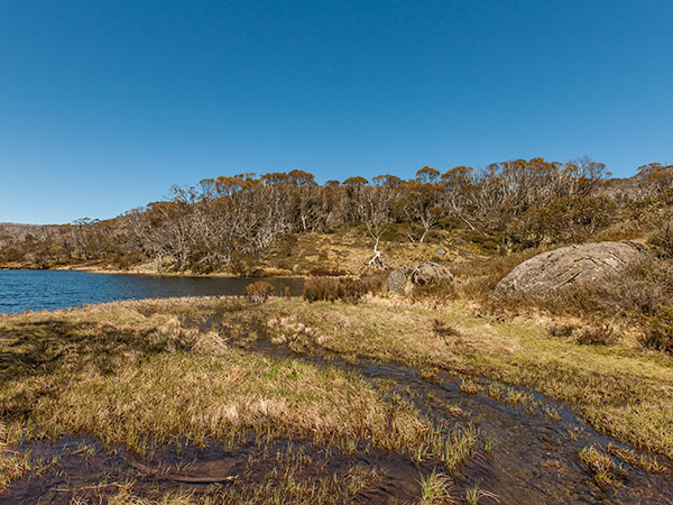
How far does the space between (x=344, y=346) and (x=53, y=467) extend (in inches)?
339

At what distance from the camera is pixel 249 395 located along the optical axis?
21.5ft

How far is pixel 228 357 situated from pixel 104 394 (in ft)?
11.9

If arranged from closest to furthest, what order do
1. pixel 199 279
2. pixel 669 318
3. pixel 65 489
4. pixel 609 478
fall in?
pixel 65 489 → pixel 609 478 → pixel 669 318 → pixel 199 279

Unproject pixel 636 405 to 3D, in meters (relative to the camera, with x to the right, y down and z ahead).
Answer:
(5.69, 2.93, 6.58)

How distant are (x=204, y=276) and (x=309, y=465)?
2018 inches

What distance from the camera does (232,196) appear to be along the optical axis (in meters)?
69.5

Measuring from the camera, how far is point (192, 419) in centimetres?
570

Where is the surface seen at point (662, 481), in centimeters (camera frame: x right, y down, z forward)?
(428, 304, 458)

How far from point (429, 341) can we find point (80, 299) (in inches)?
1166

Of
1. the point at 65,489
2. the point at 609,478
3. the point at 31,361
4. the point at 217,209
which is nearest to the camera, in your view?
the point at 65,489

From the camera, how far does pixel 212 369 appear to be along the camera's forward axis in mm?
8216

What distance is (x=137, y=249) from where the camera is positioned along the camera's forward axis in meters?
74.6

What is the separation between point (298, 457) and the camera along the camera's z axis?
4909 millimetres

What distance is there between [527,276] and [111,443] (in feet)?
56.5

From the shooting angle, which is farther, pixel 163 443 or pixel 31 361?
pixel 31 361

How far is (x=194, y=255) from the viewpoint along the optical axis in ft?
191

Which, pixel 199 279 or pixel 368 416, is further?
pixel 199 279

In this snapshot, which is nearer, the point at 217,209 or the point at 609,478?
the point at 609,478

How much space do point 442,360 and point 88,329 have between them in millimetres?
12597

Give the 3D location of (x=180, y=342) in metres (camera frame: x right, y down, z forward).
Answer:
(-5.65, 3.25, 11.26)

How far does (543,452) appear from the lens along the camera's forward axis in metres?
5.38

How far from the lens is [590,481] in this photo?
4.64 metres
